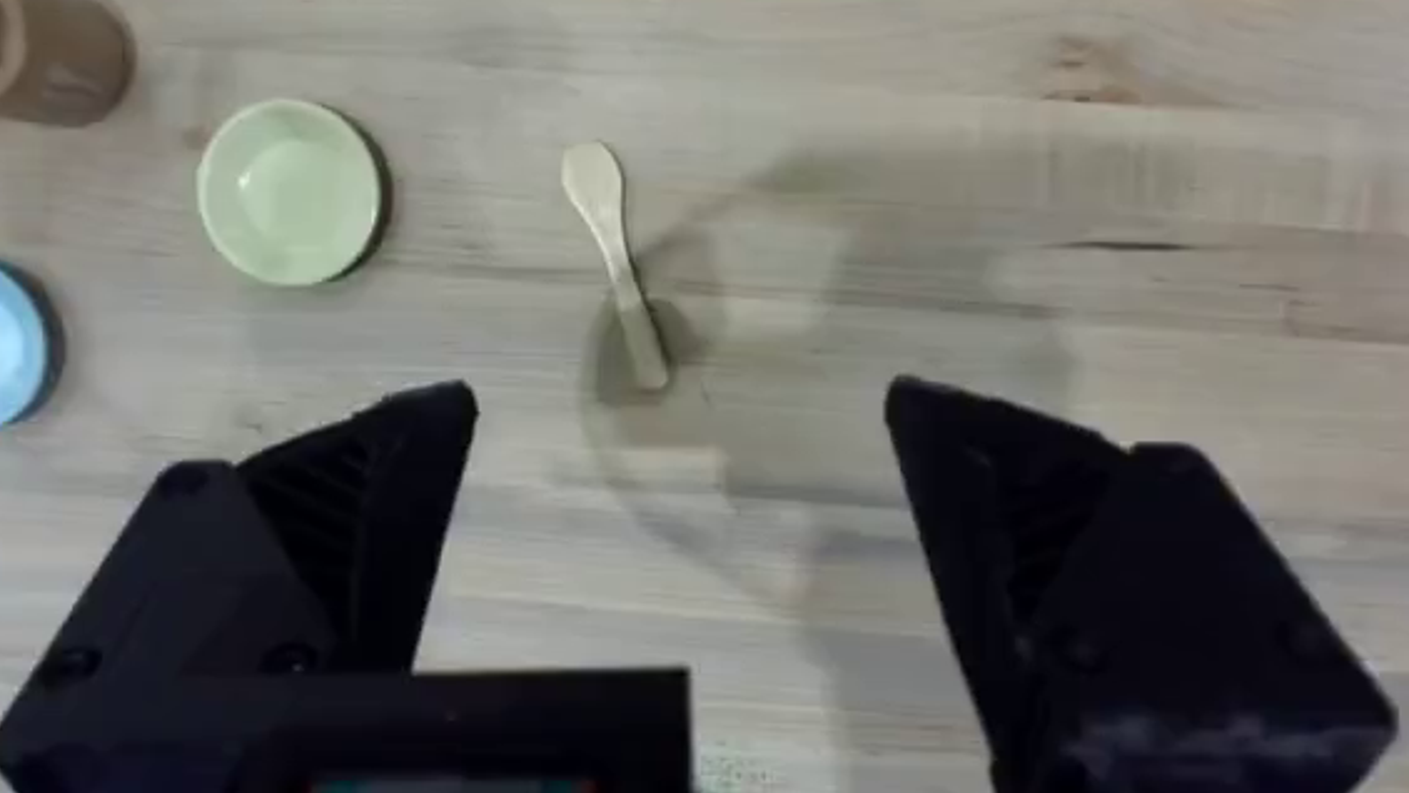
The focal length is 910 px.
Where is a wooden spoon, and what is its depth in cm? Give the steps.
Pixel: (617, 265)
Edges: (583, 143), (644, 388)
Size in the image = √((644 − 583)² + (388 − 143)²) = 252 px
True size ≈ 10.9 cm
Depth = focal length × true size ÷ size in the image = 910 × 10.9 ÷ 252 = 39.4 cm
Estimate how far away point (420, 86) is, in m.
0.393
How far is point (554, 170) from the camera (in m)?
0.394
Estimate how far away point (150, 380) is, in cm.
41.5
